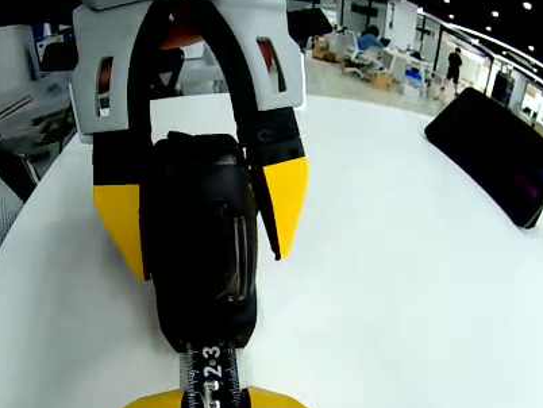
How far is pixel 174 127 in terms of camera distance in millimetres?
377

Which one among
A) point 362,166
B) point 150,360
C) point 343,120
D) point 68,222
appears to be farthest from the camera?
point 343,120

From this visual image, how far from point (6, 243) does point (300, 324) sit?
252 millimetres

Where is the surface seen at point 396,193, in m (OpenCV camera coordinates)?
(0.127, -0.014, 0.272)

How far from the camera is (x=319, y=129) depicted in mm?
383

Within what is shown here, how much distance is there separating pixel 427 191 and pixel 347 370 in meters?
0.23

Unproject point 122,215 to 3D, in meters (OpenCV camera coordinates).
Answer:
(-0.065, 0.004, 0.113)

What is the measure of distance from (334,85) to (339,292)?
11.035ft

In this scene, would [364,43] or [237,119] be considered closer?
[237,119]

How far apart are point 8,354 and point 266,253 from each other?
189 mm

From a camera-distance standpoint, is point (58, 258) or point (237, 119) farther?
point (58, 258)

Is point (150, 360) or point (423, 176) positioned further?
point (423, 176)

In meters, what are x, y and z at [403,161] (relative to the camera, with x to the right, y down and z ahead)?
(0.168, -0.058, 0.335)

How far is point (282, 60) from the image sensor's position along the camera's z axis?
11.2cm

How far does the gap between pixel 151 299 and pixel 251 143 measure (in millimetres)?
110

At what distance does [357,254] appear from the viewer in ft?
0.65

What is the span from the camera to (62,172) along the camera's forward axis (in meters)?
0.26

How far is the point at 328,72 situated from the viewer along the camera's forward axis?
372.6 cm

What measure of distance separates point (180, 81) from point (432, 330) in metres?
1.16

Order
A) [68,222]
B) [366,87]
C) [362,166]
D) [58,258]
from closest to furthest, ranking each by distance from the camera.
1. [58,258]
2. [68,222]
3. [362,166]
4. [366,87]

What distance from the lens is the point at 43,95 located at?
0.96 metres

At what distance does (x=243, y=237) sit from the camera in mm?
105

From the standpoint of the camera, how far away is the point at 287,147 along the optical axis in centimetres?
12.4
